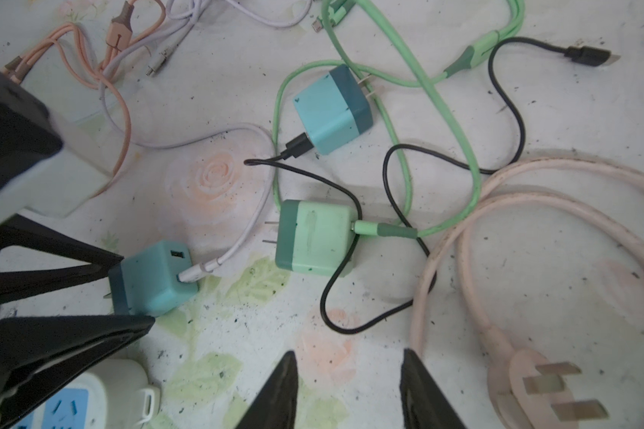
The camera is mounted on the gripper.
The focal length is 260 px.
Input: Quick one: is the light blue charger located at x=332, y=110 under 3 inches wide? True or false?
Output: true
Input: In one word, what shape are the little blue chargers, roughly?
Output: Cube
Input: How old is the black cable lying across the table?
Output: I can't tell the black cable's age from a photo.
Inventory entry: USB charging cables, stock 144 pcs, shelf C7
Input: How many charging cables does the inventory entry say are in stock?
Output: 144 pcs
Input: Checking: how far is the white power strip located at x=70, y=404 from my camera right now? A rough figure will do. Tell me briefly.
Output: 6 inches or so.
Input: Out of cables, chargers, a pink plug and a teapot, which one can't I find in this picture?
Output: Teapot
